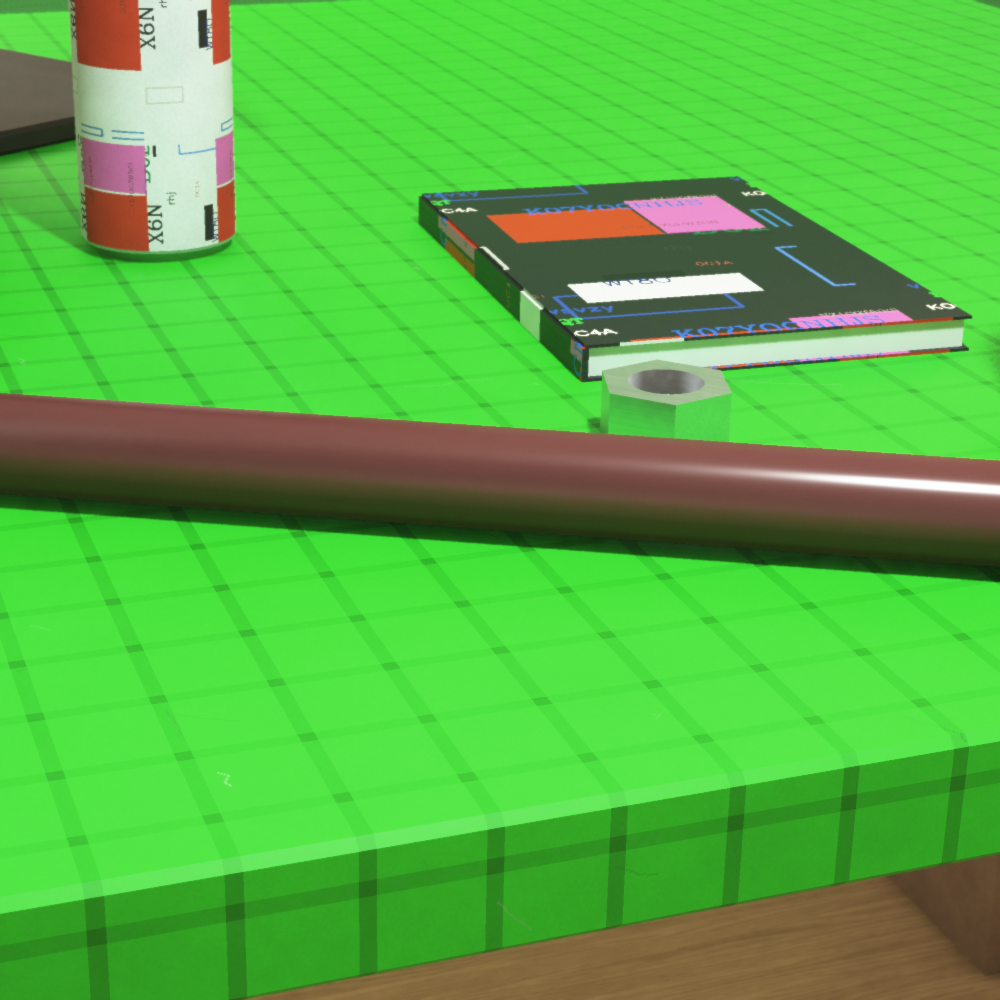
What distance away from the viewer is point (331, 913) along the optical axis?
1.257 ft

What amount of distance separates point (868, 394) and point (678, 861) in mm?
237

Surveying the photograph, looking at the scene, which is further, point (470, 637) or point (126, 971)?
point (470, 637)

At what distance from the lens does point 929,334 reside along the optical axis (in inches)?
25.39

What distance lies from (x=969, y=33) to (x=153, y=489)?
0.789 metres

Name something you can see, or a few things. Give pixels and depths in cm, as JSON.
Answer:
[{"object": "nut", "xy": [666, 401], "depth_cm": 54.9}]

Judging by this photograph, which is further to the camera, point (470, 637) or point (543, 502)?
point (543, 502)

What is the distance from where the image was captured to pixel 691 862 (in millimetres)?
407

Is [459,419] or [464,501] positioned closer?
[464,501]

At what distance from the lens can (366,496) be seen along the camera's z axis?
19.72 inches

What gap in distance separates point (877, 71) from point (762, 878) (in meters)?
0.724

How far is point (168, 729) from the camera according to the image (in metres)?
0.417

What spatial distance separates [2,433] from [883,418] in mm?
239

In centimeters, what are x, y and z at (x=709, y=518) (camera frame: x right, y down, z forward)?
(4.8, 0.4, 49.0)

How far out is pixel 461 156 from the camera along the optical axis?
875 mm

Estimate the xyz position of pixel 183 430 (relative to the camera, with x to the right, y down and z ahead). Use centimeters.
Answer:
(-7.5, -1.6, 50.6)

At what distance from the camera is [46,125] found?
87.3 centimetres

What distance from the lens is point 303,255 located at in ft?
2.404
